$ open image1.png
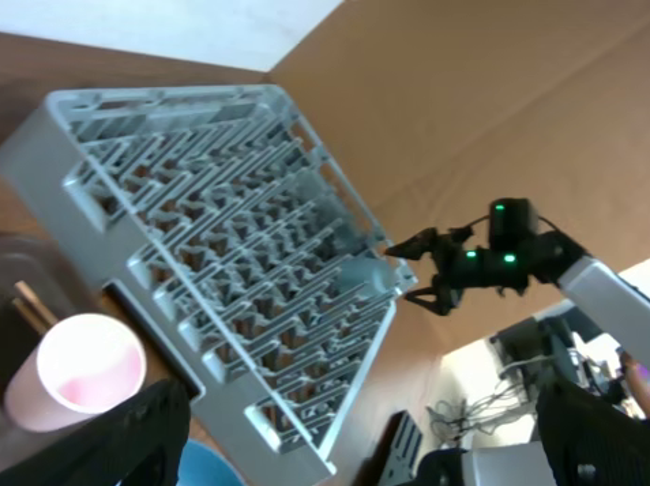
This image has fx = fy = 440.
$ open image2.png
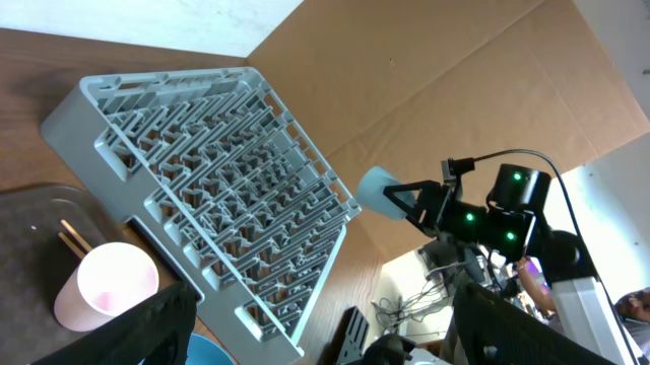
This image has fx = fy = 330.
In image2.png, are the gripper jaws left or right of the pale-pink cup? Right.
